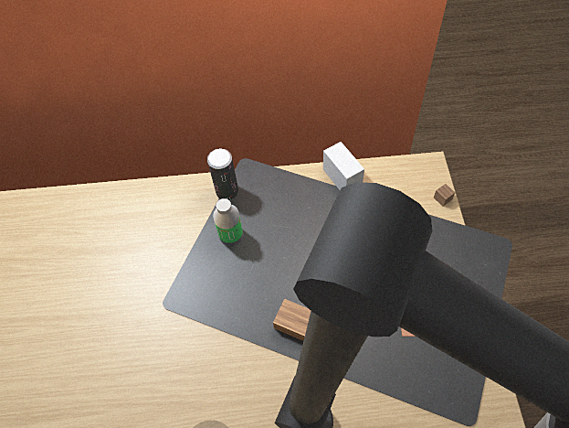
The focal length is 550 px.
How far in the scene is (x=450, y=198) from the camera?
1242mm

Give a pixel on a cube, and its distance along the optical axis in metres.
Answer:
(444,195), 1.227 metres

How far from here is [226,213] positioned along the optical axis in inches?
44.14

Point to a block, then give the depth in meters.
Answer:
(342, 165), 1.222 meters

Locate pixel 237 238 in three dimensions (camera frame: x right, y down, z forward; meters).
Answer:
(-0.103, 0.052, 1.197)

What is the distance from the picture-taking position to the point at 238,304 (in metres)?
1.15

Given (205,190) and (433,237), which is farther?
(205,190)

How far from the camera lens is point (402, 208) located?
1.219ft

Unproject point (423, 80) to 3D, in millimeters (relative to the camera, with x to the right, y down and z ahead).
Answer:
(365, -352, 1434)

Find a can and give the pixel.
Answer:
[223, 174]

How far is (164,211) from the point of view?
1272 millimetres

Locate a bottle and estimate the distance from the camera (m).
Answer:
[227, 223], 1.137 m

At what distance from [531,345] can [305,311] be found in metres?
0.72

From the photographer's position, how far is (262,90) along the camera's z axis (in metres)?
1.42

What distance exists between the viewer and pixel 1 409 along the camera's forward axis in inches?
41.84

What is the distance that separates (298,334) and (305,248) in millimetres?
203

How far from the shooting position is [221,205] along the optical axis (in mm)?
1119

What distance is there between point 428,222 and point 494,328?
3.50 inches

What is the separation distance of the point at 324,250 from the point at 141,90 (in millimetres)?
1144
